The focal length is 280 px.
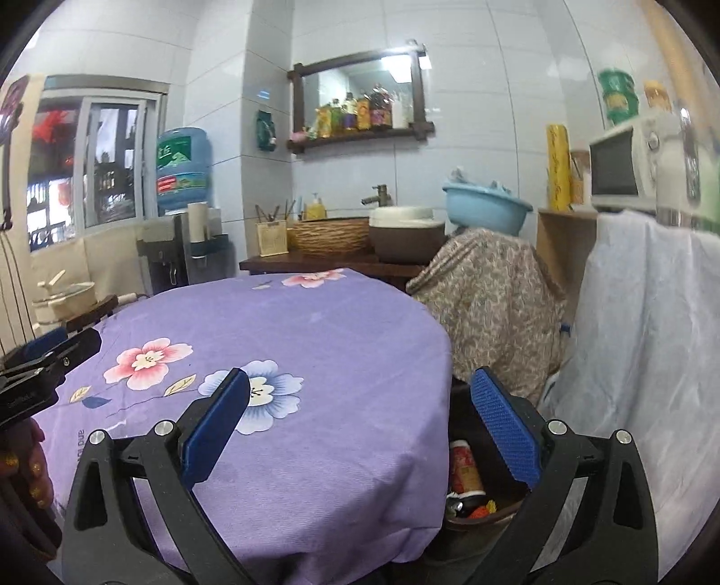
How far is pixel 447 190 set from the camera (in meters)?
0.927

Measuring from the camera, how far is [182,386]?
286 mm

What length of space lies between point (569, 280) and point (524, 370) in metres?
0.557

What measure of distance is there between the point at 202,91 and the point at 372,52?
0.915m

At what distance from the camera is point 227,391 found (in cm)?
9.3

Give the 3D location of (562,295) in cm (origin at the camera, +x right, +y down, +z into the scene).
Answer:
(73.3, 1.5, 80.7)

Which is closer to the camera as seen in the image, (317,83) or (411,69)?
(411,69)

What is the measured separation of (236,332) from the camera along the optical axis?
0.433 metres

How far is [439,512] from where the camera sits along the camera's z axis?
210 millimetres

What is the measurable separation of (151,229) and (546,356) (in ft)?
5.485

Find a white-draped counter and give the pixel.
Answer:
[653, 337]

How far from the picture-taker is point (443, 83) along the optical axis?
1003 mm

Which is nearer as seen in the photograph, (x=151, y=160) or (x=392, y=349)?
(x=392, y=349)

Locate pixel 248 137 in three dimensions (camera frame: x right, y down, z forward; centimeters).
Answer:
(-51.2, -70.6, 106.0)

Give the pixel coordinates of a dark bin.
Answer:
(476,518)

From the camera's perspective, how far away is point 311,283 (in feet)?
2.062

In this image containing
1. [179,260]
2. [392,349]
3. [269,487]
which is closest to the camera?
[269,487]

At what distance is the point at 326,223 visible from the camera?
0.974 meters

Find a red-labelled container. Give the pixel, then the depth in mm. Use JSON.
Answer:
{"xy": [466, 468], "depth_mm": 456}

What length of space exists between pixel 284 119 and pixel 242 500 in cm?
159.9
